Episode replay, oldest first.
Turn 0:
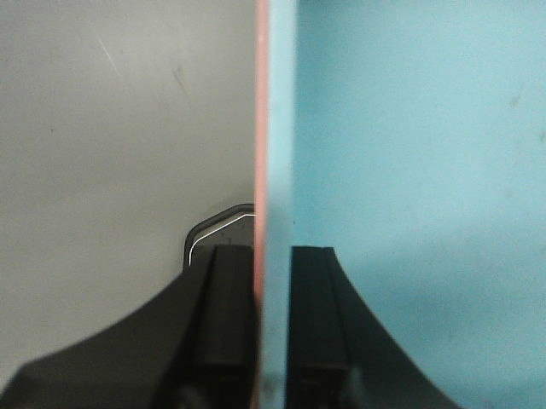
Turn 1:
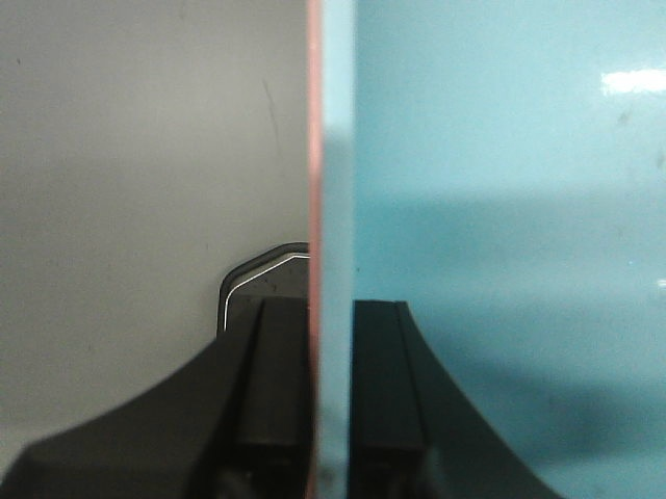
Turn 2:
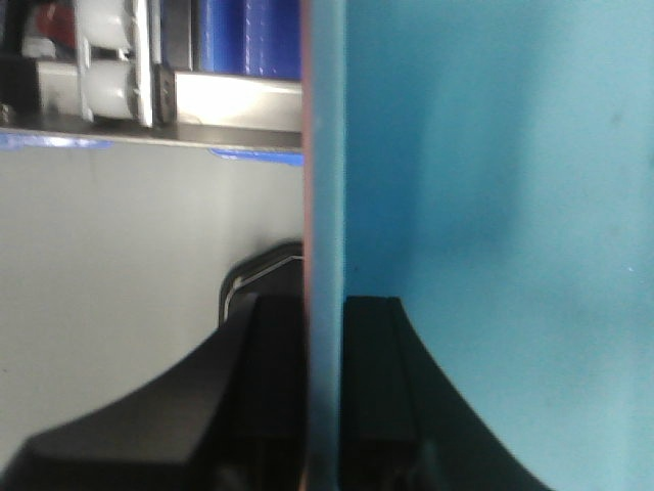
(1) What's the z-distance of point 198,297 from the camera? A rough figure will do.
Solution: roughly 40 inches
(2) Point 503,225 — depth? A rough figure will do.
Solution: roughly 7 inches
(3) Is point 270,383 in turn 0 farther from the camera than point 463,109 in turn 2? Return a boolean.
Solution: false
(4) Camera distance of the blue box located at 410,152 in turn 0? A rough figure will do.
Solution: roughly 7 inches
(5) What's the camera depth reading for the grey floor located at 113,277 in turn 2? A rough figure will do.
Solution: roughly 37 inches
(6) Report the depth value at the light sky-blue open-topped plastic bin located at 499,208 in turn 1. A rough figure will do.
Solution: roughly 6 inches
